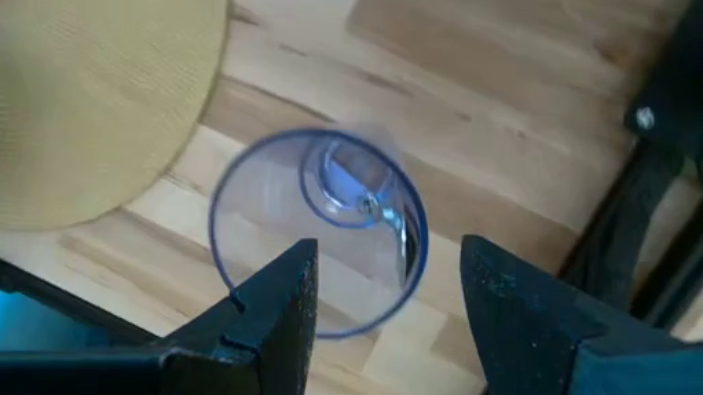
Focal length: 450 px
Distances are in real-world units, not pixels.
Pixel (98, 336) and pixel (249, 128) are 23 centimeters apart.
Seen from the camera, of pixel (249, 128) and pixel (274, 267) the further one is pixel (249, 128).
The estimated depth of pixel (482, 44) from the camera is 28 centimeters.
